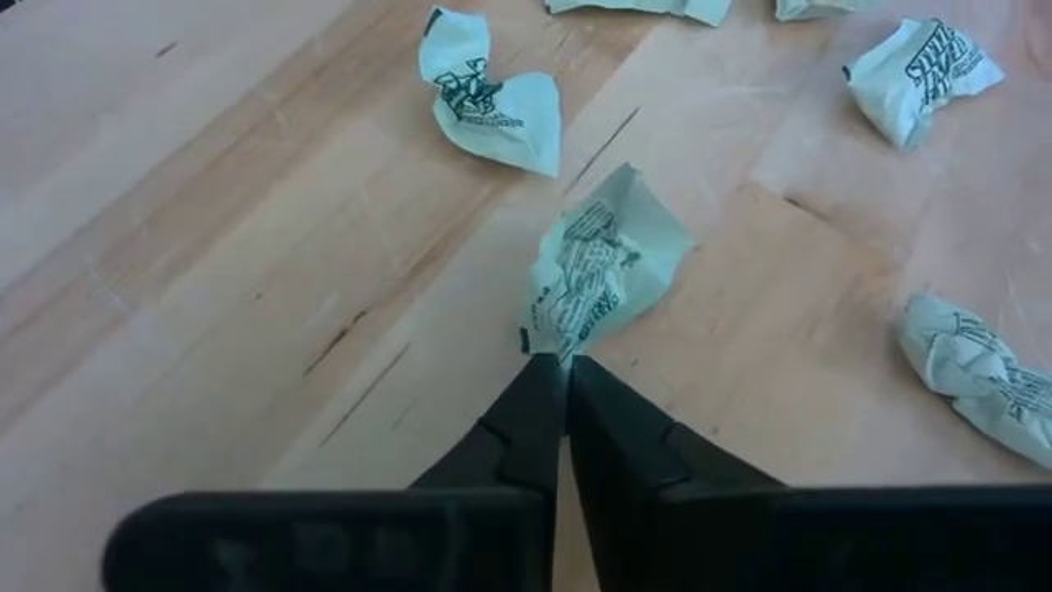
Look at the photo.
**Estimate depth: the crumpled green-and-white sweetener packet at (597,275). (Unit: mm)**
~113 mm

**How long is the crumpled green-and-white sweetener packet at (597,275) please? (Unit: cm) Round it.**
~4 cm

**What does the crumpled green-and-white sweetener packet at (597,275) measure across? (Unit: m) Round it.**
~0.03 m

